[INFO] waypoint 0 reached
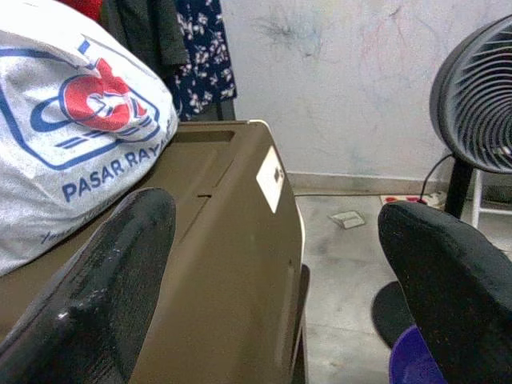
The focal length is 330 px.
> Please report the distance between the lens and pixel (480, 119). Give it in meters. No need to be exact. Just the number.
0.55
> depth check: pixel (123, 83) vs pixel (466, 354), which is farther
pixel (123, 83)
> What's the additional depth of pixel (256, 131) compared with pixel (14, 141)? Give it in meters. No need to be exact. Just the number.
0.18
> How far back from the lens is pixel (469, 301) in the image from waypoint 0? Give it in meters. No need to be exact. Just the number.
0.06
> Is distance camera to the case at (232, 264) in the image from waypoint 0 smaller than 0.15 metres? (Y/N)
N
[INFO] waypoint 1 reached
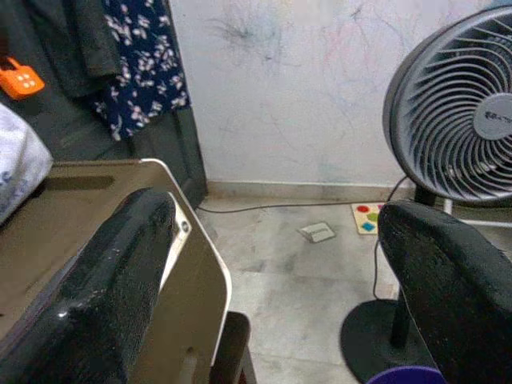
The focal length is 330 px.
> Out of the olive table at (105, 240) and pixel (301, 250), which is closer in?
olive table at (105, 240)
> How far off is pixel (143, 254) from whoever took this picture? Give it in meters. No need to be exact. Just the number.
0.07
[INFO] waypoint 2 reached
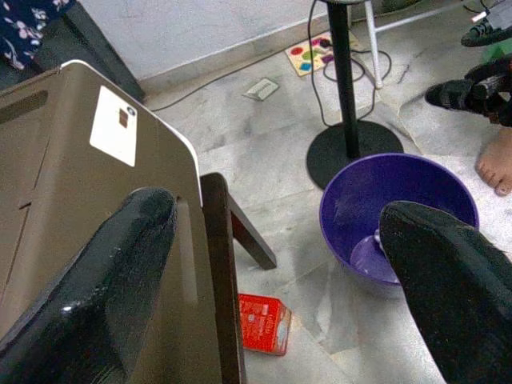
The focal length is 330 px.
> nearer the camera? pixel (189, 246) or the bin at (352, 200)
pixel (189, 246)
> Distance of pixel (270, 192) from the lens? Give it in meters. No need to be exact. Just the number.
1.03
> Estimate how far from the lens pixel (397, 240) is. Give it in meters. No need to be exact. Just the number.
0.09
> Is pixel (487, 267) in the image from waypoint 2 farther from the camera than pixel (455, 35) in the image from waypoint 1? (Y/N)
N
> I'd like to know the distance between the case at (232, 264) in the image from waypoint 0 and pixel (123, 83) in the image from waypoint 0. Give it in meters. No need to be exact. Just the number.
0.19
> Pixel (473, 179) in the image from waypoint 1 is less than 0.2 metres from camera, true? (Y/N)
N
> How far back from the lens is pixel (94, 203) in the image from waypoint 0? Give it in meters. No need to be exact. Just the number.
0.29
